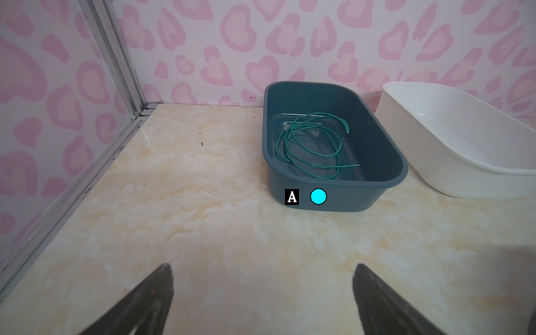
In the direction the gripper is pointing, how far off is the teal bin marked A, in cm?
10.9 cm
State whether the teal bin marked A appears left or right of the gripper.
right
